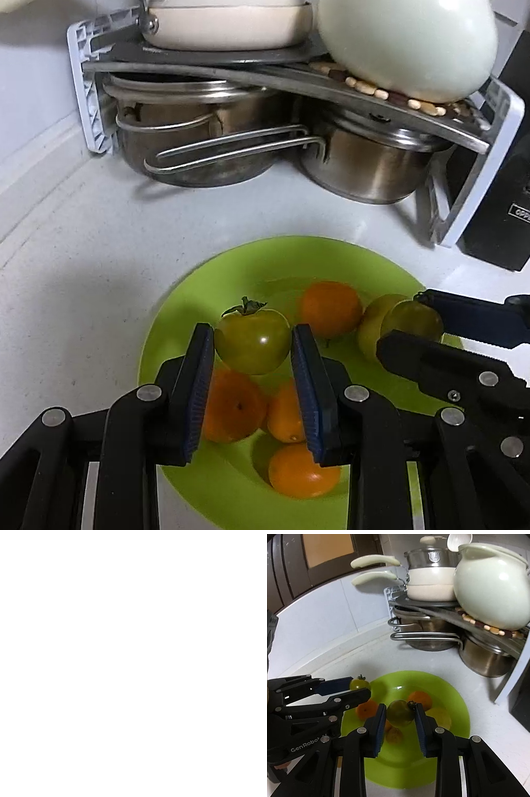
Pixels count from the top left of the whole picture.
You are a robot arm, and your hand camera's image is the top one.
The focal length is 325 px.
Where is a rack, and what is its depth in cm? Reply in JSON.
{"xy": [87, 104], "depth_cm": 28.7}
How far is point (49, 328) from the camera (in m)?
0.205
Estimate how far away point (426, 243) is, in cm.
29.0
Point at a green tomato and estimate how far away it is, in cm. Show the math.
Pixel: (253, 341)
Edge pixels: (221, 316), (284, 360)
Apparent size = sqrt((284 - 221)^2 + (360 - 316)^2) = 77 px
Actual size ≈ 2.9 cm
Distance = focal length * actual size / apparent size = 325 * 2.9 / 77 = 12.2 cm
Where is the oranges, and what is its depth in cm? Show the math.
Pixel: (330, 309)
Edge pixels: (298, 306), (362, 315)
Apparent size = sqrt((362 - 298)^2 + (315 - 306)^2) = 65 px
Actual size ≈ 4.1 cm
Distance = focal length * actual size / apparent size = 325 * 4.1 / 65 = 20.5 cm
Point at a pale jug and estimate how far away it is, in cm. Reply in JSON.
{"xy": [409, 20], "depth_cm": 15.3}
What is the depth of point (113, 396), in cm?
17.9
